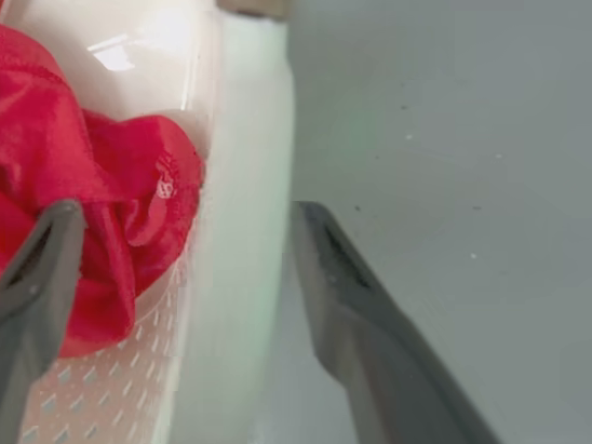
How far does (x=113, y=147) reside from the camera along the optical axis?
0.22 metres

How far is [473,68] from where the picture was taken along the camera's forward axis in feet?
0.73

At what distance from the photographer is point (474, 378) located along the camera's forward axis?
26.0cm

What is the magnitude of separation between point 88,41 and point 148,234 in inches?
3.55

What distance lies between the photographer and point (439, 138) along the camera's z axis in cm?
23.2

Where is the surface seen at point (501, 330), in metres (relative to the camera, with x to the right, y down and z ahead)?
(0.086, 0.046, 0.255)

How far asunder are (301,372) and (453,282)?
3.06 inches

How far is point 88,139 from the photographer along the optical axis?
211mm

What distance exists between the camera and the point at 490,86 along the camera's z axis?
22.6cm

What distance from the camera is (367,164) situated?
9.24 inches

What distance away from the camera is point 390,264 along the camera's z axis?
0.809 ft

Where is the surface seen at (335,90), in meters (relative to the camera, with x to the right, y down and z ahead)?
(0.016, -0.055, 0.226)

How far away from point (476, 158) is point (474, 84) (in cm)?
2.9

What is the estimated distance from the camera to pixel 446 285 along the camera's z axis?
9.81 inches

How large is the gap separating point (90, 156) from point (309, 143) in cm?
9.3

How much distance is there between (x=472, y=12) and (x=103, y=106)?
15.5 cm

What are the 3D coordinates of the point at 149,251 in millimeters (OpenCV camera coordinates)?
(-64, 13, 229)

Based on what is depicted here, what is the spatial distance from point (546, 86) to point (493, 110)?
20 mm
